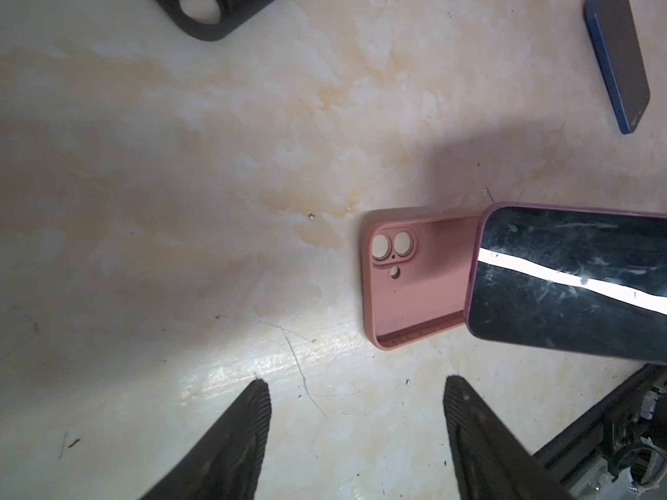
Input: Which direction of camera yaw, left or right, would bring the phone closer to the middle of the image?
Output: right
Input: If the left side of the image is trimmed away right up to the gripper, is the phone removed?
Output: no
